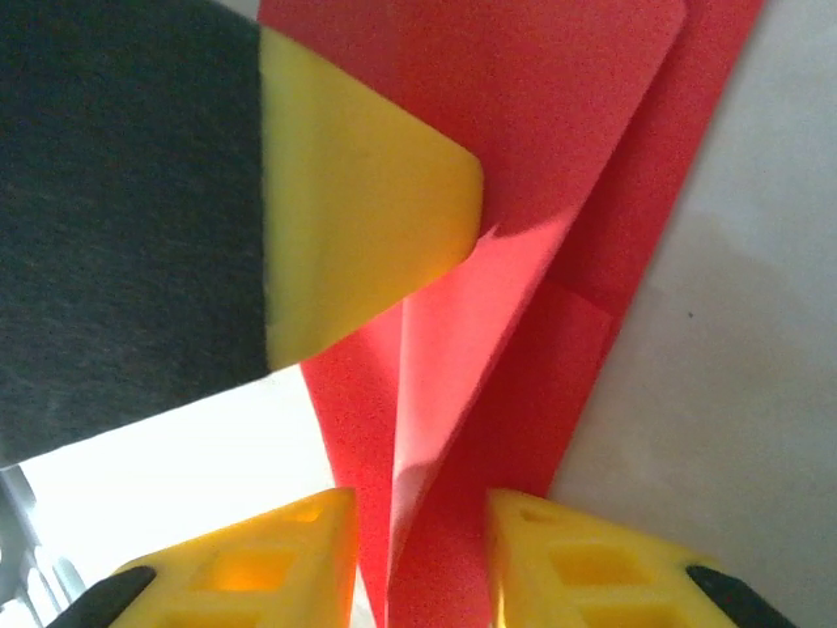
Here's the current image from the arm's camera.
sideways move to the layered red paper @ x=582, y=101 (inches; count right as positive):
1
Image up/down needed from the gripper axis for the layered red paper:
up
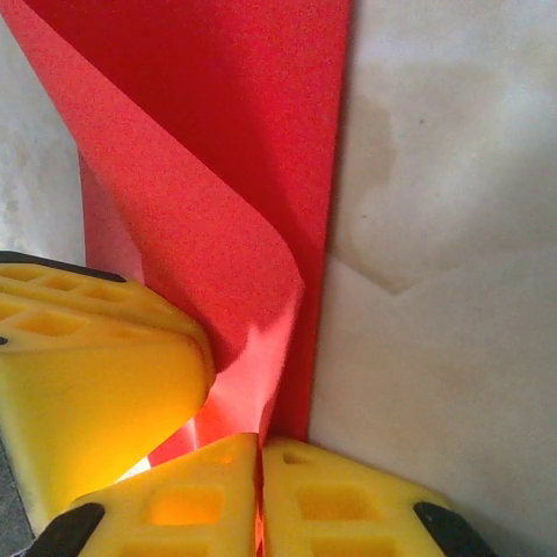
Image up/down needed from the gripper axis for the red paper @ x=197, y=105:
up
